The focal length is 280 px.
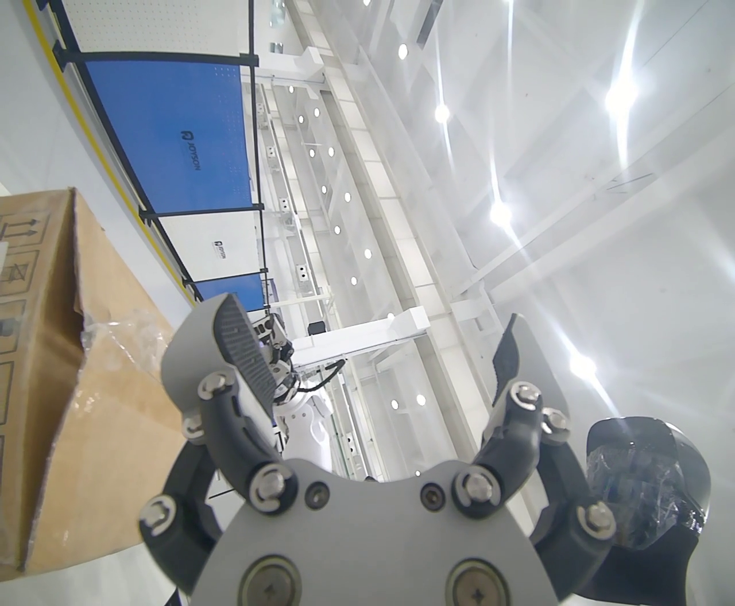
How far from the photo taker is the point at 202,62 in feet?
5.490

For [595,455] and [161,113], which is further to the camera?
[161,113]

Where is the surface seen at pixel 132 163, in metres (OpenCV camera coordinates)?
(-1.958, -1.122, 2.087)

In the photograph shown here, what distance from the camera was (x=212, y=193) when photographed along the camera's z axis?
2617 mm

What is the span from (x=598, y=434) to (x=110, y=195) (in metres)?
3.037

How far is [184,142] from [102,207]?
2.558ft

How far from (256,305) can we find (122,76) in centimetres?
398.0

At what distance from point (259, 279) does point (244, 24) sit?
3306 millimetres

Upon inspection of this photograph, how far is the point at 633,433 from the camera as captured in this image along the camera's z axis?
1.368 ft

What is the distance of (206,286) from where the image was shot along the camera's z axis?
4.047 metres

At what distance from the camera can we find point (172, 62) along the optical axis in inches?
63.37

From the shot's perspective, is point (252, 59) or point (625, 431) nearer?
point (625, 431)

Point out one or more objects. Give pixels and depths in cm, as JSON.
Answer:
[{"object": "glossy black rounded module", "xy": [642, 477], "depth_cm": 35.5}]

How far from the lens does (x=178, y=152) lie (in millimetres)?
2157

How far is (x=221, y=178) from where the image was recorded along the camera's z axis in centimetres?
252.0

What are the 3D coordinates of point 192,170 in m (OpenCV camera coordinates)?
(-1.615, -1.163, 2.341)

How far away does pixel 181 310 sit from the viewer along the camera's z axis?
351.2cm
